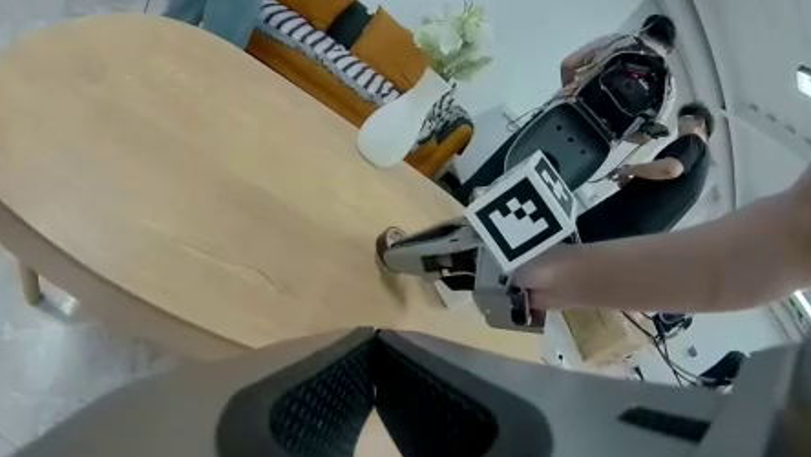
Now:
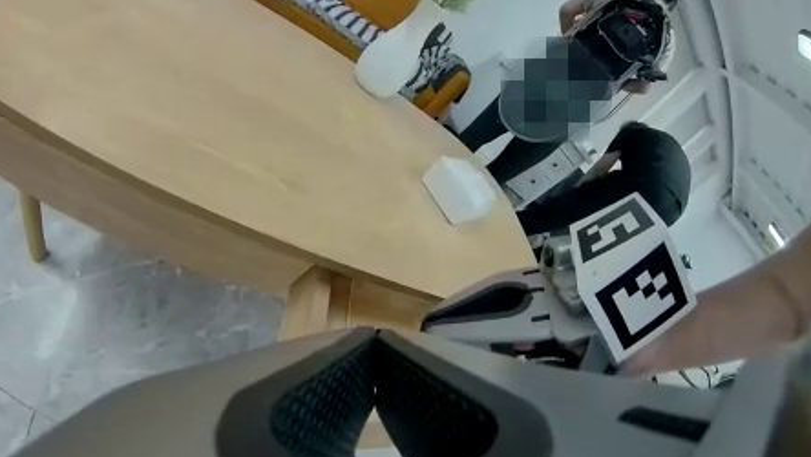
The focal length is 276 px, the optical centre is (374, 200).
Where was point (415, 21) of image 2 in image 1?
[420, 90]
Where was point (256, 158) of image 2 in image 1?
[244, 257]
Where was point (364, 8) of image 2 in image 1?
[371, 57]
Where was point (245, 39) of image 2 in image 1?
[245, 108]
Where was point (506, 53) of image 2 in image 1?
[509, 105]
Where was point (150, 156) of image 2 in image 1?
[135, 260]
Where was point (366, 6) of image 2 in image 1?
[373, 56]
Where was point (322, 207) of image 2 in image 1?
[310, 310]
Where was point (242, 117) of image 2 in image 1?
[232, 208]
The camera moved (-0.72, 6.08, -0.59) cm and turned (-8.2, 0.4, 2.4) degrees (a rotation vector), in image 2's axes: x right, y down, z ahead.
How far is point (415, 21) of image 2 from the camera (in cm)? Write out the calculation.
In image 1: (420, 90)
Lens distortion: too large to triangulate
Depth by eye ≈ 43.5 cm
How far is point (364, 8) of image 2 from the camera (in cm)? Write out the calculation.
In image 1: (371, 57)
Lens distortion: too large to triangulate
Depth by eye ≈ 143.4 cm
